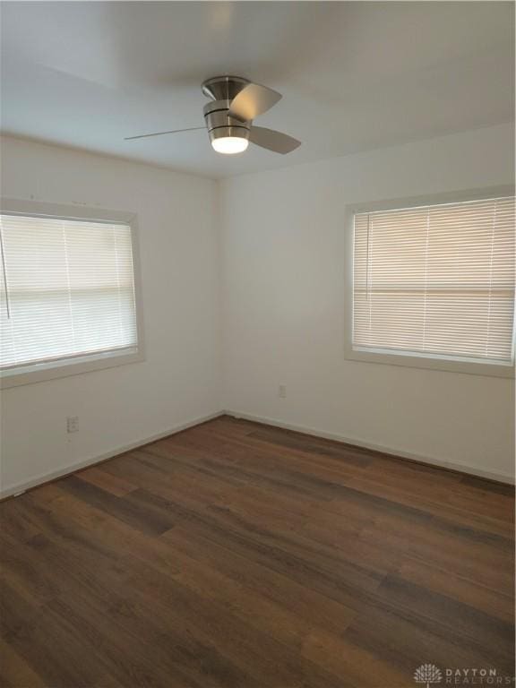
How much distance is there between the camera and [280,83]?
81.9 inches

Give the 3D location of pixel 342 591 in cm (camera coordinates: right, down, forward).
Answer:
(42, 124, 208)

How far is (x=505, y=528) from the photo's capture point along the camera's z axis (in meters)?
2.54

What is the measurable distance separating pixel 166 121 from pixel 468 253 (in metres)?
2.29

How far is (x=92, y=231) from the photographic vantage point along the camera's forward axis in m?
3.41

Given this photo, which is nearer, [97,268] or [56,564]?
[56,564]

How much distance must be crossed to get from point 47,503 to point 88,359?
1.13m

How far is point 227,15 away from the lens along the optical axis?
151cm

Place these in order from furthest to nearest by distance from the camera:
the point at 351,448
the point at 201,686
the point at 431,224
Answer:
the point at 351,448
the point at 431,224
the point at 201,686

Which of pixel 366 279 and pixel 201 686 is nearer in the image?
pixel 201 686

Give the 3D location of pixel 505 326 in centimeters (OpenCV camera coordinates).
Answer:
(178, -13, 298)

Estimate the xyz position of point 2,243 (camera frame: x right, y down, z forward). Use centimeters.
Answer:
(-178, -70, 289)

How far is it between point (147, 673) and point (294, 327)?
9.58 ft

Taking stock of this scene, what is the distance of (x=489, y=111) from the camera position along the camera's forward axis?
8.36 ft

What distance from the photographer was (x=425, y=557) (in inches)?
91.1

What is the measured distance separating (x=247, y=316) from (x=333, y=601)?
2872 mm

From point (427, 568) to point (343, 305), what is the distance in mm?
2146

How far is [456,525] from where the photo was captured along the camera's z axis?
260 centimetres

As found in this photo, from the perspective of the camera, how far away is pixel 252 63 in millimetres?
1862

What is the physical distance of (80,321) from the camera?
3404 millimetres

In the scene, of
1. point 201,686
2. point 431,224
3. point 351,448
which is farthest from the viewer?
point 351,448

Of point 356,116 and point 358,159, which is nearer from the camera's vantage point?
point 356,116

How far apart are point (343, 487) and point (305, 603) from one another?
1159 millimetres
